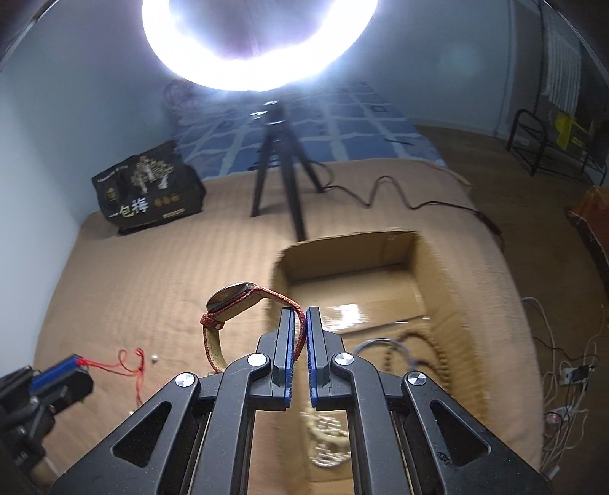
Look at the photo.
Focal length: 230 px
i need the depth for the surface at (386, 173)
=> Somewhere near 416 mm.
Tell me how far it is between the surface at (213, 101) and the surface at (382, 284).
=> I get 1000 mm.
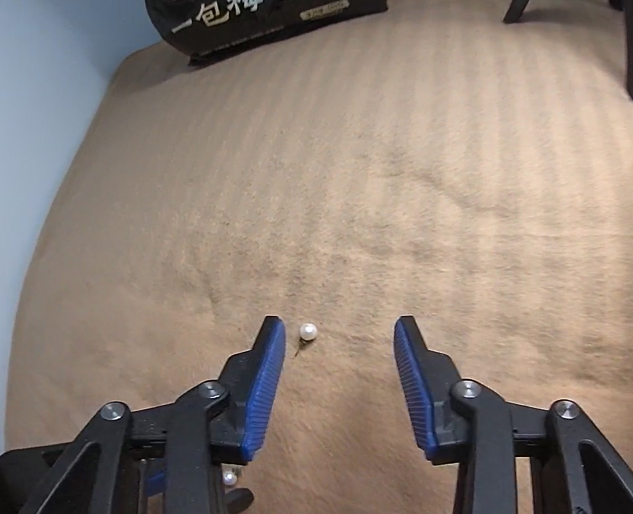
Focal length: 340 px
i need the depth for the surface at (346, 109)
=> Somewhere near 212 mm.
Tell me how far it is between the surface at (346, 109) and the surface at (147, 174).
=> I get 194 mm.
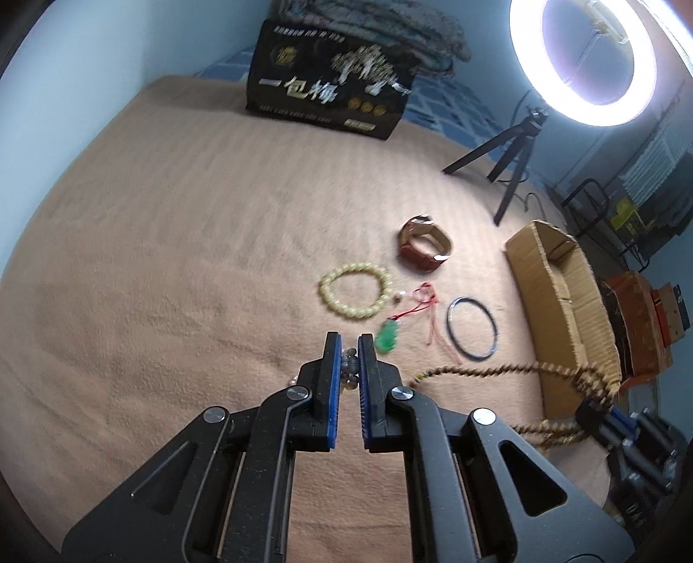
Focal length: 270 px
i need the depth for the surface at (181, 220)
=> Somewhere near 213 mm.
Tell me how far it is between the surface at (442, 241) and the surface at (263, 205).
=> I get 197 mm.
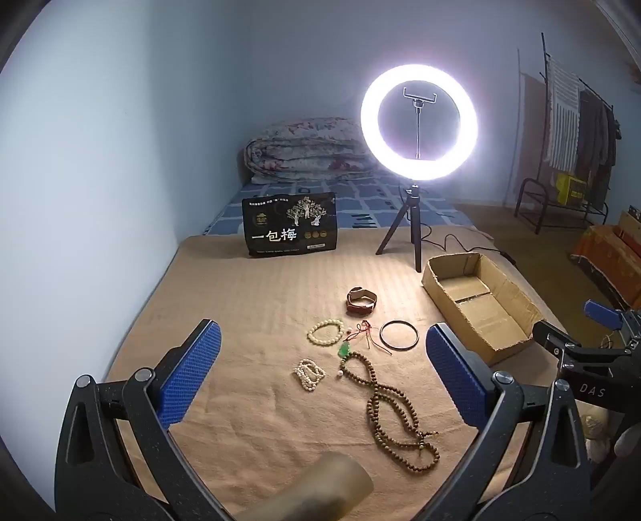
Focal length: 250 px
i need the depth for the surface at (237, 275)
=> Somewhere near 561 mm.
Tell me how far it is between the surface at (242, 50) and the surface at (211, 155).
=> I get 830 mm.
